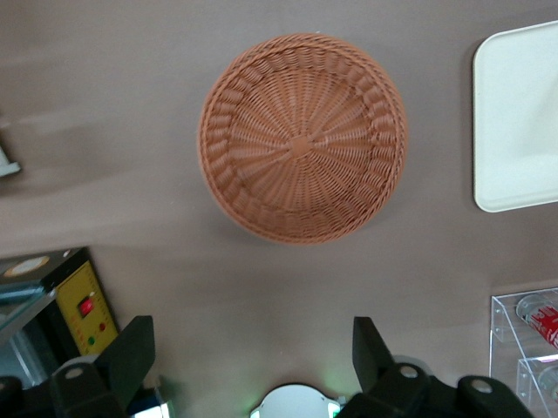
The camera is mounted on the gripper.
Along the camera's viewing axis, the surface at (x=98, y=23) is 47.3 cm out.
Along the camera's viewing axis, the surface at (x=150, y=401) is 64.5 cm out.
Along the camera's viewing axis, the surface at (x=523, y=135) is 51.2 cm out.
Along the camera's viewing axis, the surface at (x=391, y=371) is 10.5 cm out.
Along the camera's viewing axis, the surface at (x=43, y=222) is 57.4 cm out.
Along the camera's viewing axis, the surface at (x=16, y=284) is 47.6 cm out.
